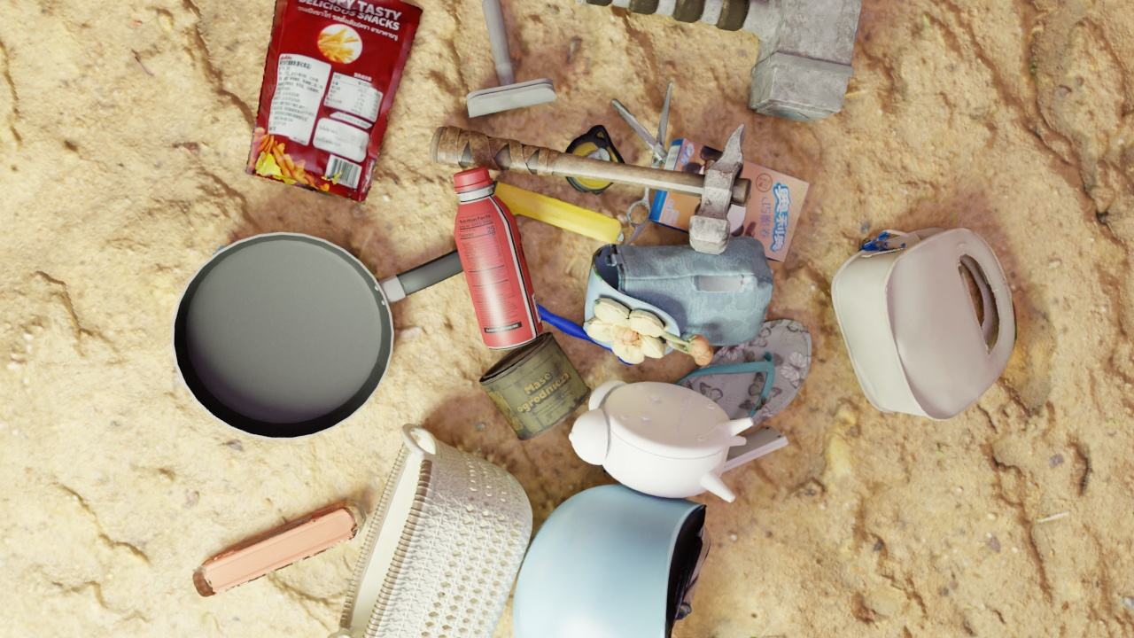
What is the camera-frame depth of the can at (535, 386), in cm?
82.7
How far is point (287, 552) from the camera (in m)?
0.821
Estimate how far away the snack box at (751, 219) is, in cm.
83.6
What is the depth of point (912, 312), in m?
0.818
